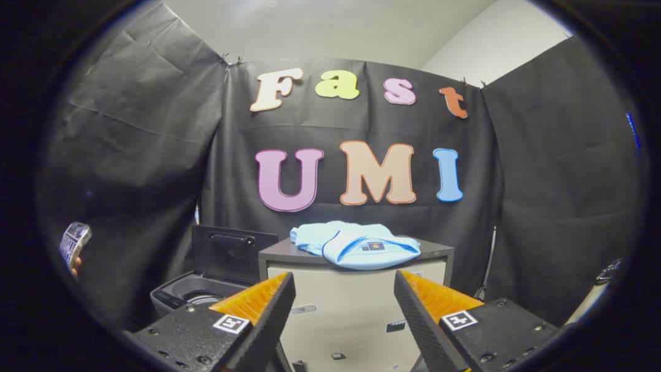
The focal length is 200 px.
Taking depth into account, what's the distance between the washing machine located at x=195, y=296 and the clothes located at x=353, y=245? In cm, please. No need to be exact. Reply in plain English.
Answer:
A string stretched from the washing machine located at x=195, y=296 to the clothes located at x=353, y=245 would measure 62 centimetres.
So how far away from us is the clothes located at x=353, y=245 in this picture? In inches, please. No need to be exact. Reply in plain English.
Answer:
Relative to the camera, the clothes located at x=353, y=245 sits at a depth of 13 inches.
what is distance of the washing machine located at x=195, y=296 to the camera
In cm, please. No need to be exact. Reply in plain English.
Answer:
The distance between the lens and the washing machine located at x=195, y=296 is 47 centimetres.
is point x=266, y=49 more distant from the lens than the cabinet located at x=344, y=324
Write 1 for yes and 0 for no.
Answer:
1
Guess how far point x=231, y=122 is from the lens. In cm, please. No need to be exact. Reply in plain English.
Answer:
The estimated depth of point x=231, y=122 from the camera is 86 centimetres.
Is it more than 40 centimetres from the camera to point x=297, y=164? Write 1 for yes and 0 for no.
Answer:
1
